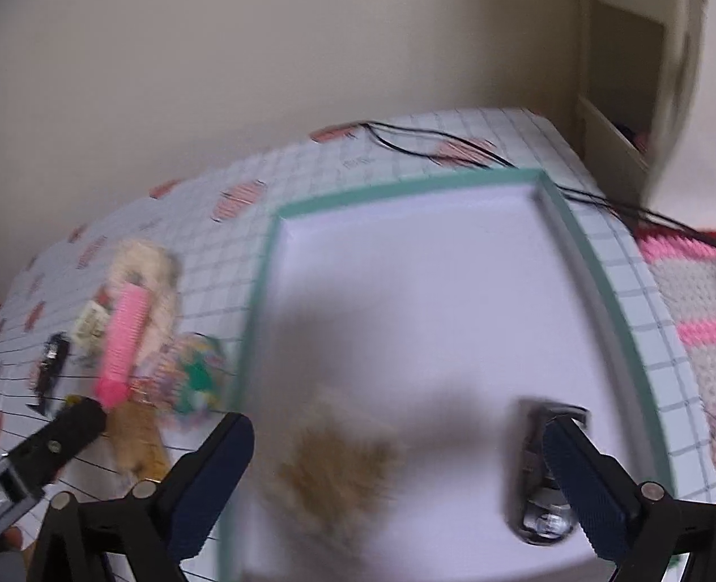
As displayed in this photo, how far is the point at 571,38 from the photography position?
1.048 feet

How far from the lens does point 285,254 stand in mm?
294

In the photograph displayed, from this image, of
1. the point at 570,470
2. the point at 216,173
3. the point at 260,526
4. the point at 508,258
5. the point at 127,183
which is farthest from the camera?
the point at 127,183

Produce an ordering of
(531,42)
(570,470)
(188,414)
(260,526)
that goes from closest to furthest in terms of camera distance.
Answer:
(570,470), (260,526), (188,414), (531,42)

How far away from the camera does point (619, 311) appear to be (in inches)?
6.22

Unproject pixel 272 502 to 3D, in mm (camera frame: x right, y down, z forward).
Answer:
(-53, 121, 173)

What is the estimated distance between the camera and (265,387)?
22.1 centimetres

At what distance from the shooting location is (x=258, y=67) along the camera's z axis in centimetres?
40.6

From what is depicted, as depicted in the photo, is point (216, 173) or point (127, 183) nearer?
point (216, 173)

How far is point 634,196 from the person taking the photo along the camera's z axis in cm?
29.0

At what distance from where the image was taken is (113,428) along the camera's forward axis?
20.7 centimetres

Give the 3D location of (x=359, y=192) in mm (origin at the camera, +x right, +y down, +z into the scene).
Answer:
(1, -82, 285)

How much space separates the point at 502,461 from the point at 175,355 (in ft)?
0.849

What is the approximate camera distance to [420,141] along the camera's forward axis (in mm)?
370

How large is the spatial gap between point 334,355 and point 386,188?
0.471 ft

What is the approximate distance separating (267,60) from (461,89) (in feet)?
0.900

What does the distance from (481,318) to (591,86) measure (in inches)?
16.76

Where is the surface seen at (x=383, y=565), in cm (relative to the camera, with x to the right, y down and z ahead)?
(0.9, 14.0, 13.8)

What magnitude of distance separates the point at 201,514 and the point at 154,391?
0.751ft

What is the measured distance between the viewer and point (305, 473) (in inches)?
5.95

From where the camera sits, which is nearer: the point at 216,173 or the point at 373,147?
the point at 373,147

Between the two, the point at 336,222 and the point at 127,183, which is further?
the point at 127,183

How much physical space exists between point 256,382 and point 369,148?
29.2 centimetres
